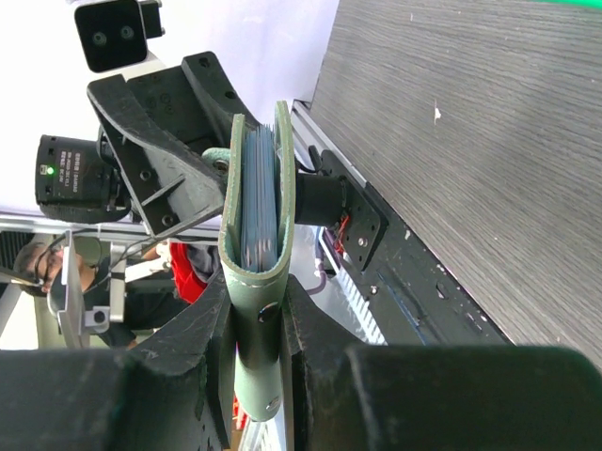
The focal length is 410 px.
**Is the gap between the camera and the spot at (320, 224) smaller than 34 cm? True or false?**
false

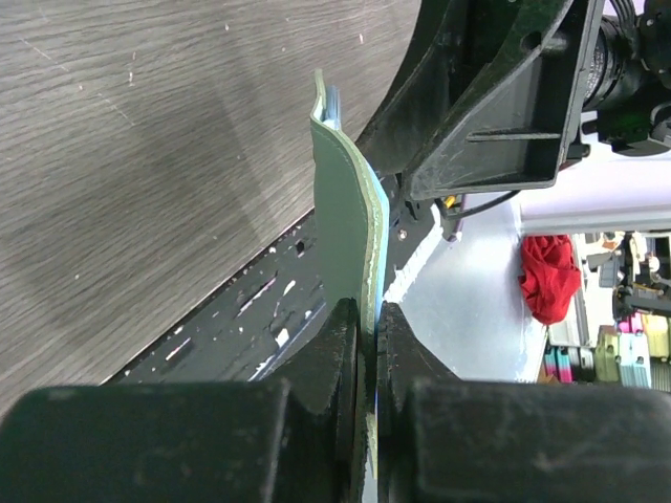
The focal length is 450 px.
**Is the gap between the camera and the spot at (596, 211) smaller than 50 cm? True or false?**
false

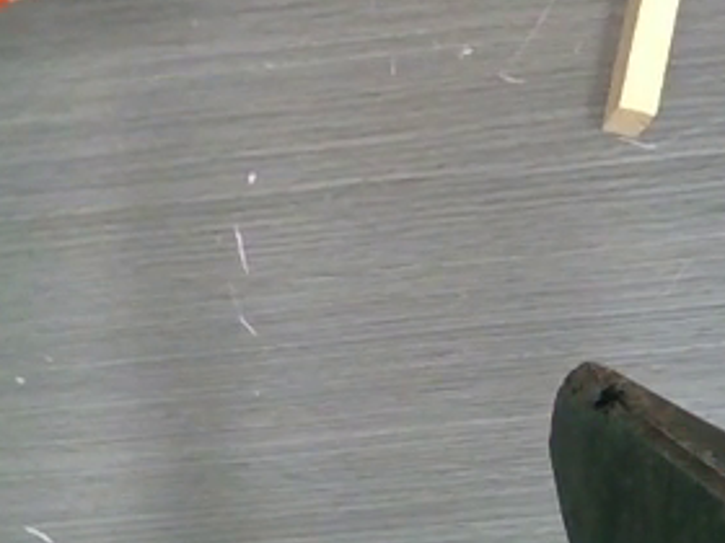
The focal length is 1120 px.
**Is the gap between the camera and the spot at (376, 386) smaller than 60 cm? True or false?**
true

